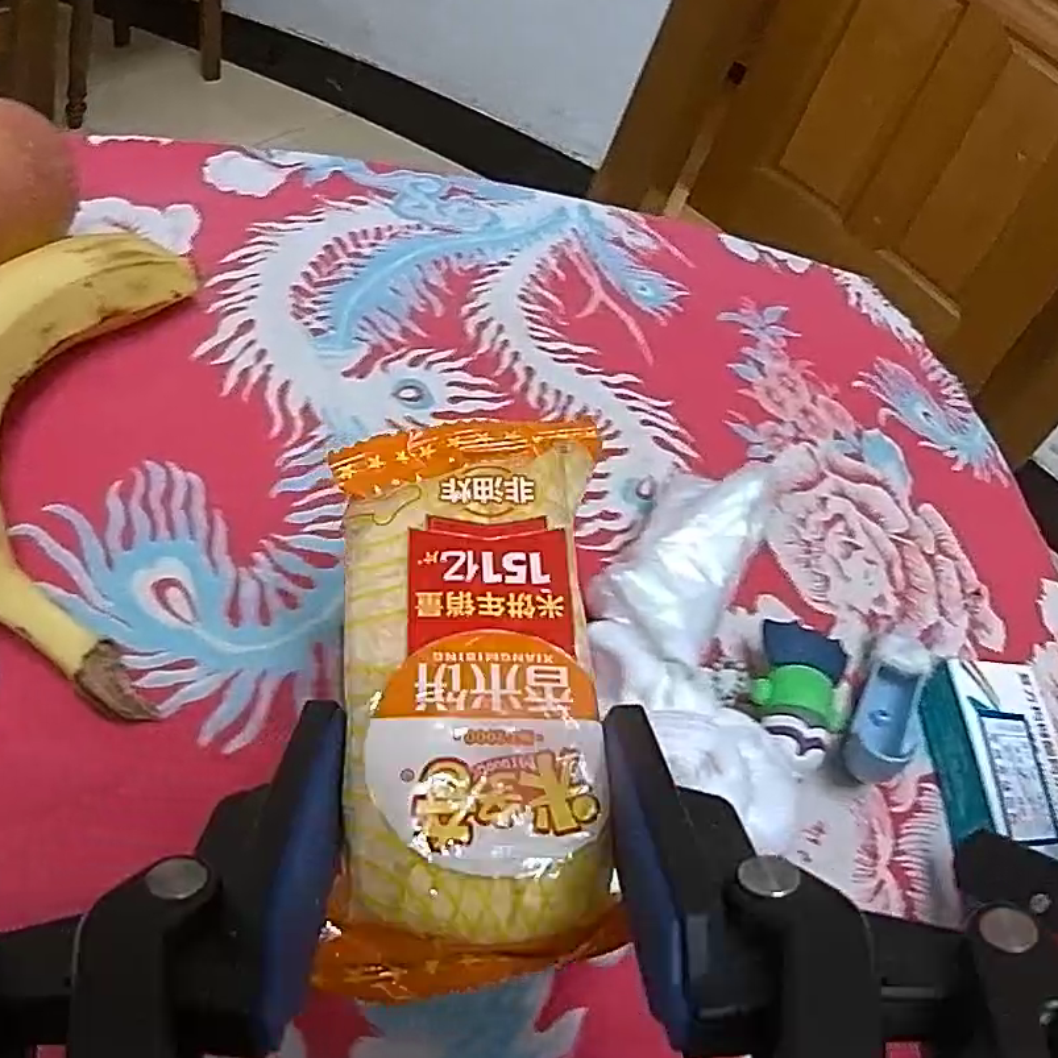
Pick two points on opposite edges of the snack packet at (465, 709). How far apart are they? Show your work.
True span ≈ 3.5 cm
Opposite edges: (348, 715), (597, 704)
Span in the image = √((597 - 348)² + (715 - 704)²) = 249 px
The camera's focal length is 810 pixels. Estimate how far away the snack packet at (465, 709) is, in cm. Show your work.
Depth = focal length × true span / span in the image = 810 × 3.5 / 249 = 11.4 cm
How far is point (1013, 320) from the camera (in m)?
1.35
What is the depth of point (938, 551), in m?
0.29
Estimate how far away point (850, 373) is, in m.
0.36
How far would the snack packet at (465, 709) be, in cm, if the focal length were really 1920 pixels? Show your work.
Depth = focal length × true span / span in the image = 1920 × 3.5 / 249 = 27.0 cm
